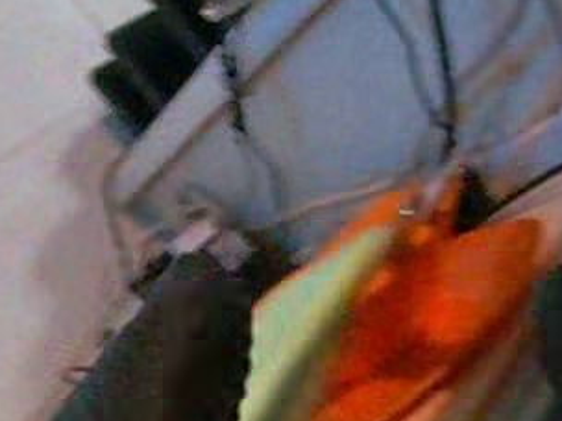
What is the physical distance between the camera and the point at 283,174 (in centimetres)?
70.5

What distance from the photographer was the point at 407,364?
1.311 ft

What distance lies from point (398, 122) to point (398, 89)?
2.8 centimetres

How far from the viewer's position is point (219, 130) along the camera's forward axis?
28.62 inches

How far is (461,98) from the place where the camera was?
19.76 inches

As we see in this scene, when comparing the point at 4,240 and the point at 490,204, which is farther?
the point at 4,240

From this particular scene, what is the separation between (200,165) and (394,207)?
0.360m

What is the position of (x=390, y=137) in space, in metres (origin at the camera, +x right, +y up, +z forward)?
(0.086, 0.056, 0.572)

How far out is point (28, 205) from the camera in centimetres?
88.0

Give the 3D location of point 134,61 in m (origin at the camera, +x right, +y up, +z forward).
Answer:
(-0.154, 0.157, 0.803)

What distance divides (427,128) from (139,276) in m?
0.391

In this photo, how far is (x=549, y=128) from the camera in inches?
19.25

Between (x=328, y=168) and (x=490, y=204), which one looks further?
(x=328, y=168)

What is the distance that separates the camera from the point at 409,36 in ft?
1.663

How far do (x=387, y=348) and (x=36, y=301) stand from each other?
558 mm

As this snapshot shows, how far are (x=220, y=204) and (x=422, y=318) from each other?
429 millimetres

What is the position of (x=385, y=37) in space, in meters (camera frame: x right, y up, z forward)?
(0.075, 0.122, 0.525)

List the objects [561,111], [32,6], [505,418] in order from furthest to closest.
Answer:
[32,6], [561,111], [505,418]

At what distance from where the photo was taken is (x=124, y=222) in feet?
3.000

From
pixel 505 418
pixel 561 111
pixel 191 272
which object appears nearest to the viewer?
pixel 191 272

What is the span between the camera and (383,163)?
0.595 metres

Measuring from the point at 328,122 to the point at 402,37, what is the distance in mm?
122

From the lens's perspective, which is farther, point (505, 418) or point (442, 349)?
point (442, 349)
